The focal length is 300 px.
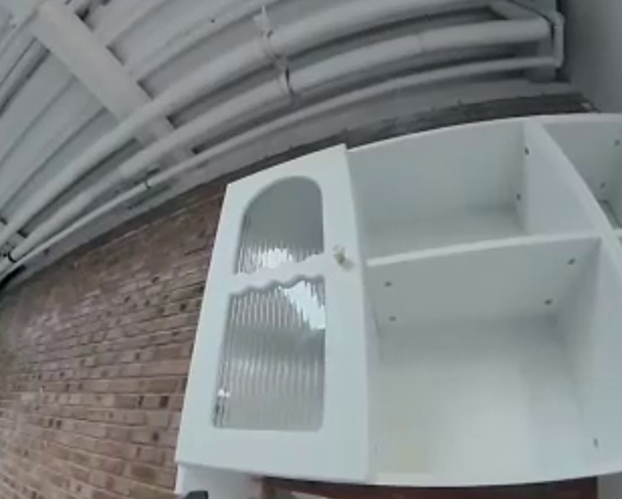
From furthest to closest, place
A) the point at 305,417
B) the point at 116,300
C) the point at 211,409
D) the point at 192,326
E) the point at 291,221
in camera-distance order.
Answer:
the point at 116,300 → the point at 192,326 → the point at 291,221 → the point at 211,409 → the point at 305,417

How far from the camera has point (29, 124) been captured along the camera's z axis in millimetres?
1445

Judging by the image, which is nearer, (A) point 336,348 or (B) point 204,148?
(A) point 336,348

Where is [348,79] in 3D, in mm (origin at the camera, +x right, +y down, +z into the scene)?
(158, -652, 1196)

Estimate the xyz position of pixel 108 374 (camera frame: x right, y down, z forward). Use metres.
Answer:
(-0.795, 0.461, 0.953)

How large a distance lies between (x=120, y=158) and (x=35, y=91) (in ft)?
2.183

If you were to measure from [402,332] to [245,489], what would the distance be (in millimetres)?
486

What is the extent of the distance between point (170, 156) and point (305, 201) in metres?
1.027

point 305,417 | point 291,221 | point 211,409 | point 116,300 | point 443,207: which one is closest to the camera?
point 305,417

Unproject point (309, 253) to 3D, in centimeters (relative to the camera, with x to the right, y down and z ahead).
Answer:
(-0.1, 0.6, 54.3)

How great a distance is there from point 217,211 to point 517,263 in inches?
45.25

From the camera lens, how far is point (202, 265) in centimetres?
113.7

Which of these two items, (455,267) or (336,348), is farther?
(455,267)

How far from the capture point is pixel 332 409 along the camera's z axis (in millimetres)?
357

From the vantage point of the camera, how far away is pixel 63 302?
144.0 cm

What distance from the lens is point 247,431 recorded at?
1.199 feet

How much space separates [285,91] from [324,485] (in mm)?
1292

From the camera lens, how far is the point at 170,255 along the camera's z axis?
4.159ft

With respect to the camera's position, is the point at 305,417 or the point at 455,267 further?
the point at 455,267

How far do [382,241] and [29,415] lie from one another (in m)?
1.803

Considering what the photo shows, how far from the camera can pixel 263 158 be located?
58.18 inches

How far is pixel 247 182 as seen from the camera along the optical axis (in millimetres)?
754

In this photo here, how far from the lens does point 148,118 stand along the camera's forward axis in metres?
1.202
